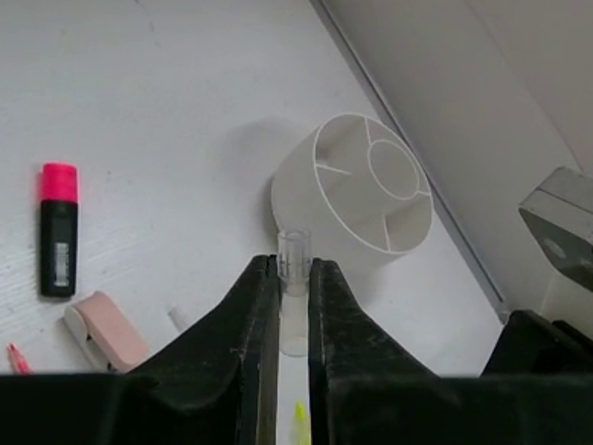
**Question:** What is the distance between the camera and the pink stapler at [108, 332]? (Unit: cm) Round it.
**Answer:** Roughly 42 cm from the viewpoint.

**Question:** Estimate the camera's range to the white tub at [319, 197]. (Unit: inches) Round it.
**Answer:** Roughly 21 in from the viewpoint.

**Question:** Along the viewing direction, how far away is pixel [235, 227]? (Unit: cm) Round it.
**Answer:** Roughly 57 cm.

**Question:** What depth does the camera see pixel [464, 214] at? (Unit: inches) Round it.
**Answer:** Maybe 32 in.

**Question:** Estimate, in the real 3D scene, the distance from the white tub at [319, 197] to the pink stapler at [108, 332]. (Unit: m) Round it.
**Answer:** Around 0.21 m, point to point.

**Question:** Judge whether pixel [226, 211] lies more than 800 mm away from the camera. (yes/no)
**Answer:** no

